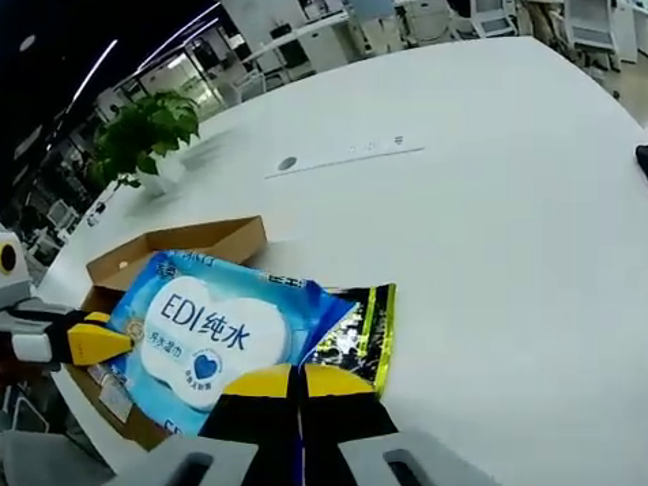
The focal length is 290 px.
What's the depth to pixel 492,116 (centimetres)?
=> ~38.1 centimetres.
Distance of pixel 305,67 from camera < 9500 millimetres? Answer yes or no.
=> Yes.
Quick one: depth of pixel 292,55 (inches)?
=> ~157.3 inches.
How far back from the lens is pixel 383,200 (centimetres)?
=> ~36.1 centimetres.
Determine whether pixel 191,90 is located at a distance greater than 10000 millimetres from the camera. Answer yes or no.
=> No.
